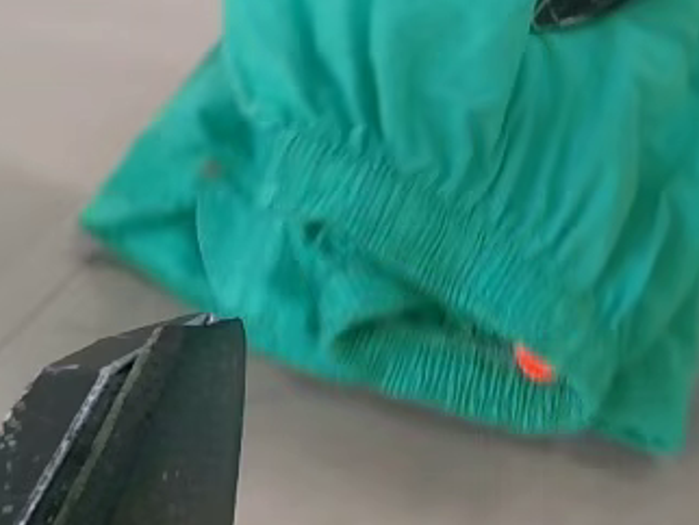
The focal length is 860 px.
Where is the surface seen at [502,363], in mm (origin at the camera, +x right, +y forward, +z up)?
(52, 283, -34)

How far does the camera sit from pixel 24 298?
368mm

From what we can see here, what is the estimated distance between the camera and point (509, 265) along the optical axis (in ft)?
0.89

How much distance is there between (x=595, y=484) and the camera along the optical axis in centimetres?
29.0

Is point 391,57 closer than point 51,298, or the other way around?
point 391,57

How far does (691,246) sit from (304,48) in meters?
0.15

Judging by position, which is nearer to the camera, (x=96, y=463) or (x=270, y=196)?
(x=96, y=463)

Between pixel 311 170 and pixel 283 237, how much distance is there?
0.03m

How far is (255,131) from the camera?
293mm

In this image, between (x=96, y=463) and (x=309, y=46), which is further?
(x=309, y=46)

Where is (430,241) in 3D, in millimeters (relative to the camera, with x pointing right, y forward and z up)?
(27, 273, 7)

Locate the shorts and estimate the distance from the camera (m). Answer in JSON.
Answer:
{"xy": [461, 187], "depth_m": 0.272}

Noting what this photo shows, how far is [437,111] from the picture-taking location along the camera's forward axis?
0.27 m

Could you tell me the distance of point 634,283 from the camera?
10.88 inches

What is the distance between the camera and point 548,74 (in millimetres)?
278

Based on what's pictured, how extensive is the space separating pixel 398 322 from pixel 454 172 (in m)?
0.06

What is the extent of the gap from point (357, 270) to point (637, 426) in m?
0.11

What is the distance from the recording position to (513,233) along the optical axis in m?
0.27
